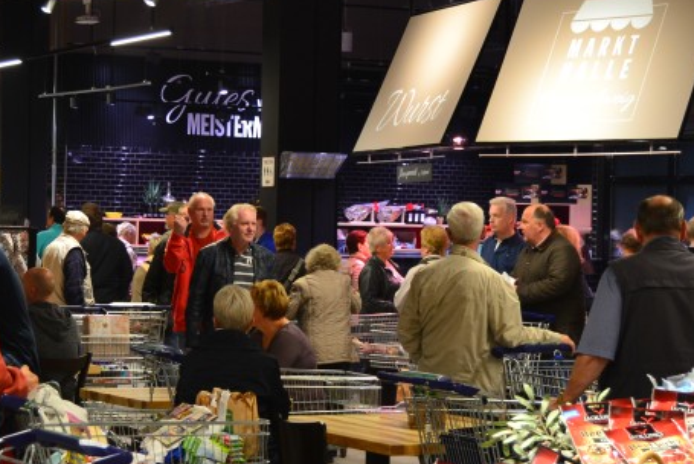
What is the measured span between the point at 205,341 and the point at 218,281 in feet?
10.3

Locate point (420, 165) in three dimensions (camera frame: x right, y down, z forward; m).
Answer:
(1.00, -0.91, 22.49)

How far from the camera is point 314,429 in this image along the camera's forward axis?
6419mm

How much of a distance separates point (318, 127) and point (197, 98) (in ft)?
30.6

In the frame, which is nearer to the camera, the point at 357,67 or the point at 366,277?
the point at 366,277

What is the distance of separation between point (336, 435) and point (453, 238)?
1454 millimetres

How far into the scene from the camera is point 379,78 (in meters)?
25.6

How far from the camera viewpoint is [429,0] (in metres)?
23.3

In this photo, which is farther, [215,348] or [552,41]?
[552,41]

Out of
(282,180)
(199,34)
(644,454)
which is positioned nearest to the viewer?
(644,454)

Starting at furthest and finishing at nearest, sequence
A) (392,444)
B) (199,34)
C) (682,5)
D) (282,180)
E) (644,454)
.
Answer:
1. (199,34)
2. (282,180)
3. (682,5)
4. (392,444)
5. (644,454)

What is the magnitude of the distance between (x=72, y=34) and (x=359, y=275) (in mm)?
12864

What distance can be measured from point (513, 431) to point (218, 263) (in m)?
5.40

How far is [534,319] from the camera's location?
1067 cm

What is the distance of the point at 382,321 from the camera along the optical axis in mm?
12159

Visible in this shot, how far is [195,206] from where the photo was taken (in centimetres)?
1105

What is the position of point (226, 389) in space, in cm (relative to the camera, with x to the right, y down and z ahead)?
(-48, 63, 653)

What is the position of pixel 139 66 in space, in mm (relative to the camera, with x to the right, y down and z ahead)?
(-3185, -2546, 24977)

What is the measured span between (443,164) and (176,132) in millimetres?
4485

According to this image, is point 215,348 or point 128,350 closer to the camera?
point 215,348

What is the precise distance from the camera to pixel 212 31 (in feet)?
82.8

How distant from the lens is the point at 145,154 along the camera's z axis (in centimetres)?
2514

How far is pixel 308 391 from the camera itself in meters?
7.95
